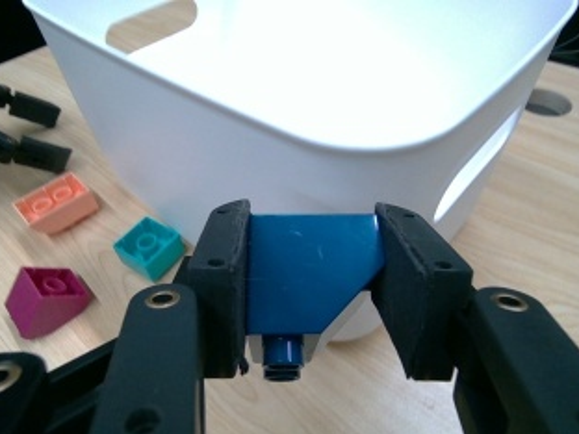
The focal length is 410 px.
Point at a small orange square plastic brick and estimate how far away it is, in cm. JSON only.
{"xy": [62, 201], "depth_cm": 29.7}
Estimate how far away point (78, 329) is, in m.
0.247
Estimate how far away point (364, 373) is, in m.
0.220
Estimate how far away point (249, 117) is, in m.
0.131
